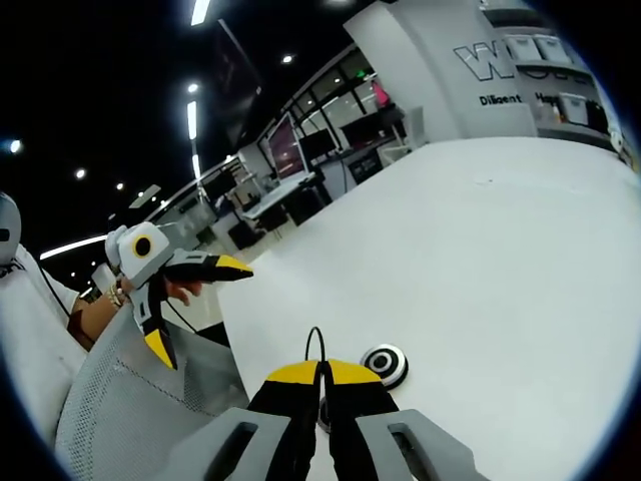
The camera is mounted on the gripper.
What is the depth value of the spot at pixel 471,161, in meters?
roughly 0.488 m
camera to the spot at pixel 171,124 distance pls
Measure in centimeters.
roughly 223.7 cm
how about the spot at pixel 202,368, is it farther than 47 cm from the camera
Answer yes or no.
no
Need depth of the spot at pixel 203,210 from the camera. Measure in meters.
roughly 4.504 m
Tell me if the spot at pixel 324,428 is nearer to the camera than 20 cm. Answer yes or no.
yes
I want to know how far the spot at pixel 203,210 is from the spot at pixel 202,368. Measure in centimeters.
roughly 519.3 cm
